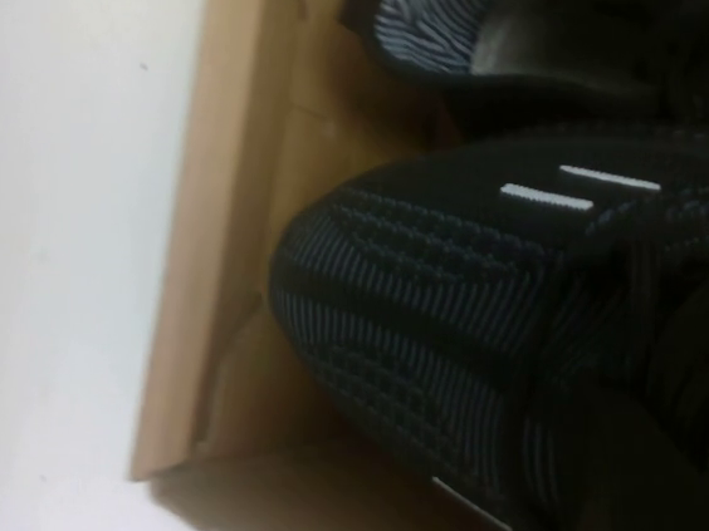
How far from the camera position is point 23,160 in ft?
1.844

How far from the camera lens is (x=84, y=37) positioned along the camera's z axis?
1.724 feet

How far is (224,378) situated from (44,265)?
1.111 ft

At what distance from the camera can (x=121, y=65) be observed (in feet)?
1.622

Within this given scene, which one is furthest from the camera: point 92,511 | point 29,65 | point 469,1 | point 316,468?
point 29,65

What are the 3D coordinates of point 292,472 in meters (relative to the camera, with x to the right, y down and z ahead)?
(-0.021, 0.071, 0.258)

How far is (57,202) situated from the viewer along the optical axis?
0.527 metres

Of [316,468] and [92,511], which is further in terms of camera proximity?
[92,511]

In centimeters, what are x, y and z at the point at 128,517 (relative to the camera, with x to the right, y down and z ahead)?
(-13.3, 14.9, 44.4)

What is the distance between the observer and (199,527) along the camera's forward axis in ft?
0.718

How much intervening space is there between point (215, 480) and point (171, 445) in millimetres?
19

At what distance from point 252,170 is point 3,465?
407 mm

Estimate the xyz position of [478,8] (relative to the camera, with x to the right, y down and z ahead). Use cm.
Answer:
(3.5, -7.3, 21.9)

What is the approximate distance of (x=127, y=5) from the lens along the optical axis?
0.497 meters

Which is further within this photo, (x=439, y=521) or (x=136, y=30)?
(x=136, y=30)

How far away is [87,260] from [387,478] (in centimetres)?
30.7

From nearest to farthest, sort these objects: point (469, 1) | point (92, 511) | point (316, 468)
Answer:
point (469, 1) < point (316, 468) < point (92, 511)

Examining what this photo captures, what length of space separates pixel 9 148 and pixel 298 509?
453 mm

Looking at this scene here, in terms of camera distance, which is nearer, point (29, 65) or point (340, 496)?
point (340, 496)

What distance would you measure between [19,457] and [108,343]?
0.128 metres

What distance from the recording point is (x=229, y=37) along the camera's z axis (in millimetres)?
238

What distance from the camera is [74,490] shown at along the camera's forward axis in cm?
48.1

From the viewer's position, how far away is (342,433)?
30.2cm
